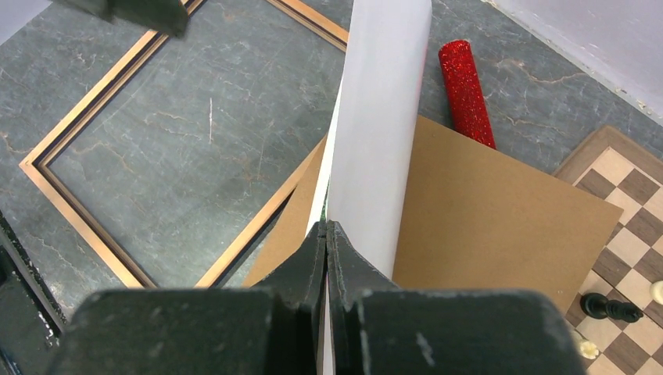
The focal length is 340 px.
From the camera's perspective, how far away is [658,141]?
393mm

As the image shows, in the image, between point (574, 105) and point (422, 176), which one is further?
point (574, 105)

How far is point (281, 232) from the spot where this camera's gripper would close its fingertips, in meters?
0.254

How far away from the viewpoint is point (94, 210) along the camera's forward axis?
46.5cm

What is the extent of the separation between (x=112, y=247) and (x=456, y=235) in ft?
1.407

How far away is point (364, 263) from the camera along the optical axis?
94 millimetres

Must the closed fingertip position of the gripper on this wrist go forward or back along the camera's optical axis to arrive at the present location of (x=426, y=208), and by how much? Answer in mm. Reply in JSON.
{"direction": "forward", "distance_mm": 214}

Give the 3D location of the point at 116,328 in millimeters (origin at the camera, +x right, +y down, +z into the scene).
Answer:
(-20, 13, 31)

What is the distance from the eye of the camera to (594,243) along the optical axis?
32.3 cm

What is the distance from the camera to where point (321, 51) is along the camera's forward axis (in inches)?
18.66

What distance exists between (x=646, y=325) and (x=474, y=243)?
0.182m

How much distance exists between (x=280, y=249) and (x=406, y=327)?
1.220 ft

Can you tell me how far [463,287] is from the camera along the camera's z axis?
34.6 cm

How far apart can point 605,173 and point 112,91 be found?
0.654 meters

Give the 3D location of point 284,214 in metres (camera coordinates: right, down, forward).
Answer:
(-0.054, 0.030, 0.397)

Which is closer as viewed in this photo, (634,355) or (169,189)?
(634,355)

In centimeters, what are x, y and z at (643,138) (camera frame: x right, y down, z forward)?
(37.1, -5.9, 39.5)

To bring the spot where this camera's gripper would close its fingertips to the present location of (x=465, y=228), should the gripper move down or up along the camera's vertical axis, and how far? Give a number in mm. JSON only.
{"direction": "down", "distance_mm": 24}

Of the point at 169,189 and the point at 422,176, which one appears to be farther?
the point at 169,189

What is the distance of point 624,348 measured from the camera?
1.083 ft

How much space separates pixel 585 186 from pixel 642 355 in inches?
6.77

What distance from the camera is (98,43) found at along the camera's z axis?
53.0cm

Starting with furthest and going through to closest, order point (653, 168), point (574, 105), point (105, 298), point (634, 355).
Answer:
point (574, 105) > point (653, 168) > point (634, 355) > point (105, 298)

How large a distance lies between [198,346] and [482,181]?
1.203 ft

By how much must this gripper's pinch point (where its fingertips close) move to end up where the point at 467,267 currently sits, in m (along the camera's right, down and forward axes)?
(0.143, 0.064, 0.197)

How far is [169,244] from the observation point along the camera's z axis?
440mm

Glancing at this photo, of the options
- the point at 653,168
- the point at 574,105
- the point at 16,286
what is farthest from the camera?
the point at 16,286
